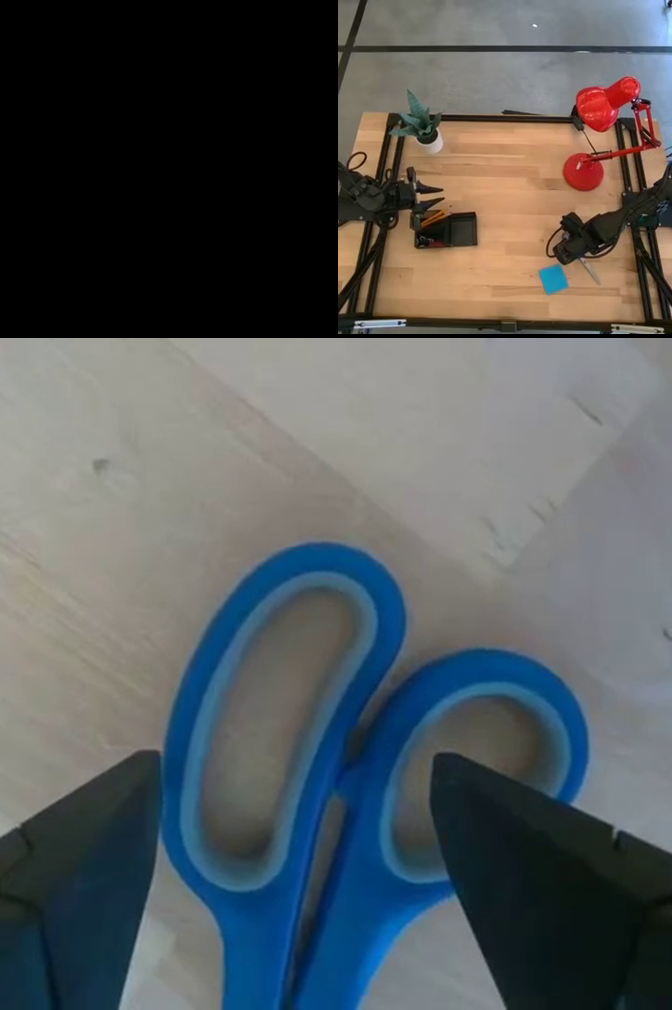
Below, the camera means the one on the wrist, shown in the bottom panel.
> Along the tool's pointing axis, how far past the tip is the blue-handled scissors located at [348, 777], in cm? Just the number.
0.8
